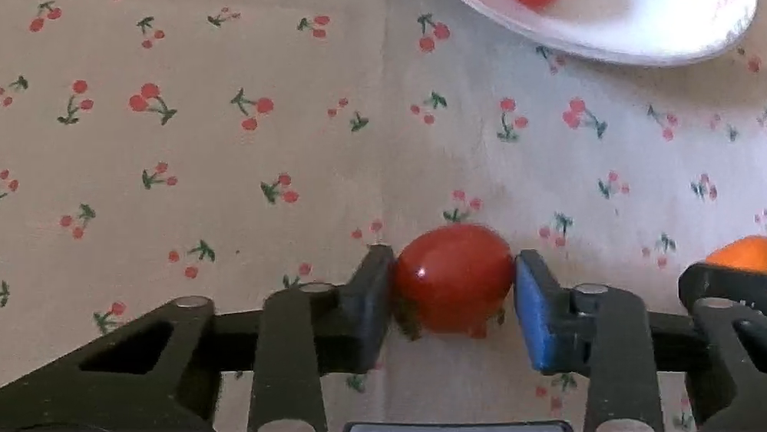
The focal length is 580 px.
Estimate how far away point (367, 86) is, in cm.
20.8
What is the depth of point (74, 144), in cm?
16.7
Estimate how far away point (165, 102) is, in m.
0.184
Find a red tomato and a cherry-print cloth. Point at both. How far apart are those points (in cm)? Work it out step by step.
Red tomato: at (454, 272), depth ≈ 14.5 cm
Cherry-print cloth: at (160, 61), depth ≈ 19.2 cm
Offset across the image ≈ 12.6 cm
Depth offset = 19.2 − 14.5 = 4.7 cm
Distance = √(offset across the image² + depth offset²) = √(12.6² + 4.7²) = 13.4 cm
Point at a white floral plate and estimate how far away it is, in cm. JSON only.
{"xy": [612, 15], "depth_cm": 25.0}
